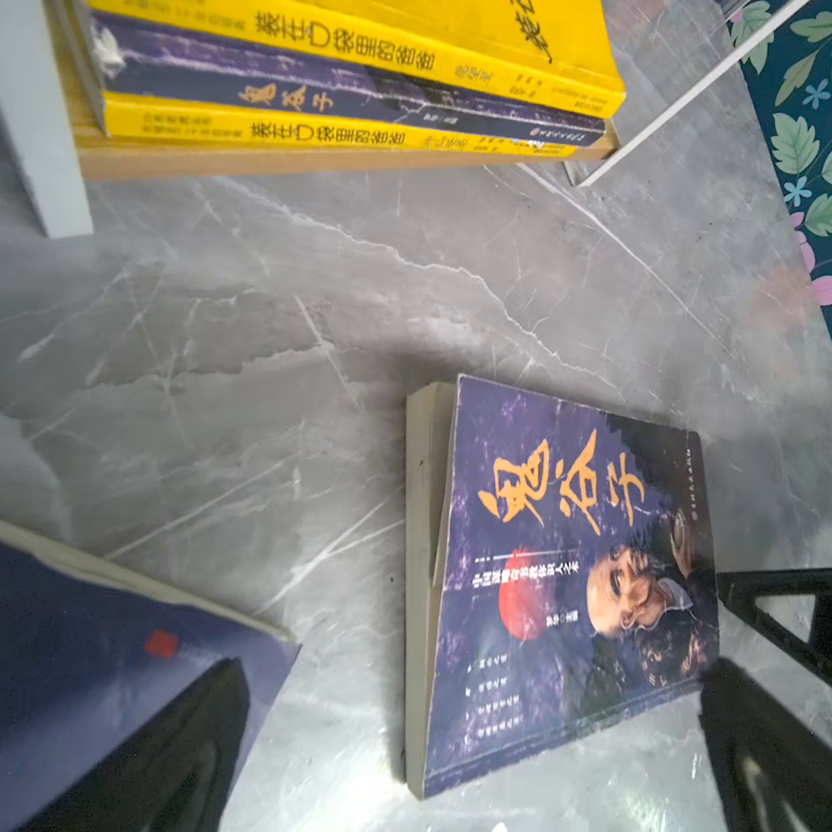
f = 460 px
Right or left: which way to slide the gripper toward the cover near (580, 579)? Right.
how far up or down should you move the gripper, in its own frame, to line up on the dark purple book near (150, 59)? Up: 4.4 inches.
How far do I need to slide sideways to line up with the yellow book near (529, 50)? Right: 0.9 inches.
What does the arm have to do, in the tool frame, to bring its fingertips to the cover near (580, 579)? Right: 2.1 inches, down: 3.1 inches and forward: 4.3 inches.
